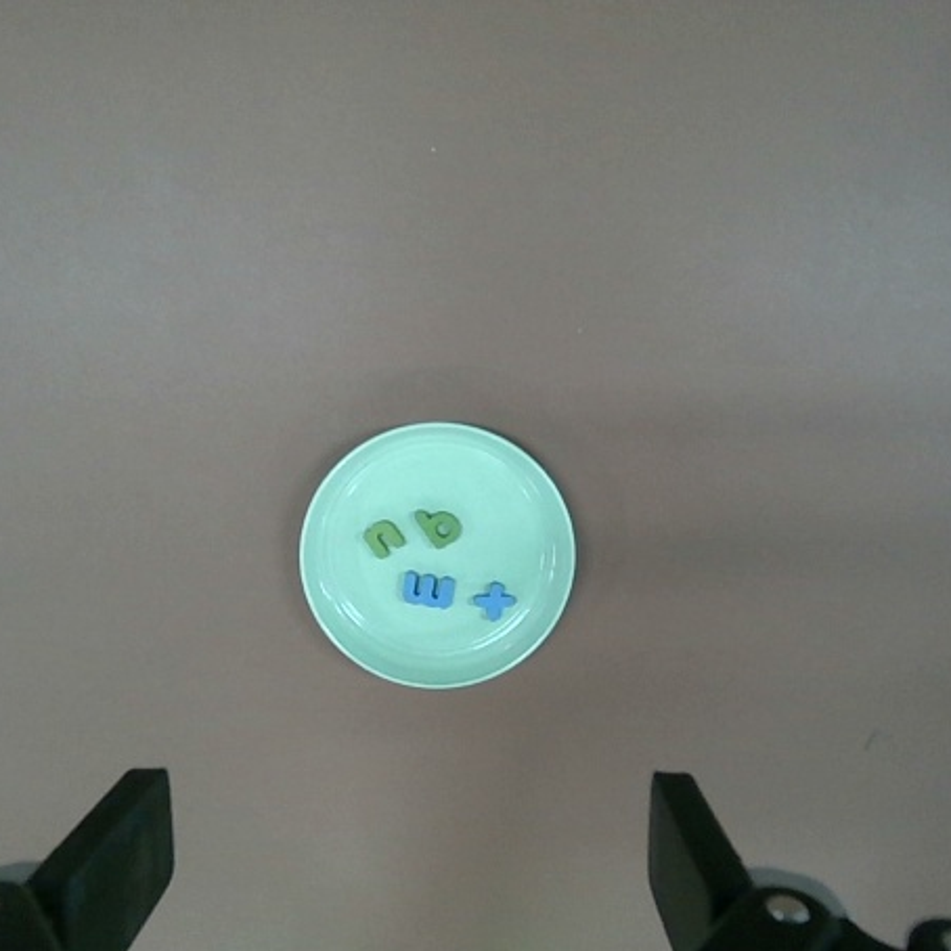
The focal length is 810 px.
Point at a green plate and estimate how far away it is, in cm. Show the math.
Location: (438, 543)
Edge pixels: (300, 556), (574, 556)
Size in the image = 574 - 300 = 274 px
Physical size: about 20.0 cm
Distance = focal length * physical size / size in the image = 810 * 20.0 / 274 = 59.1 cm
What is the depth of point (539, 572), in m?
0.613
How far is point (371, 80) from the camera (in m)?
0.547
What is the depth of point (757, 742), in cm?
65.6
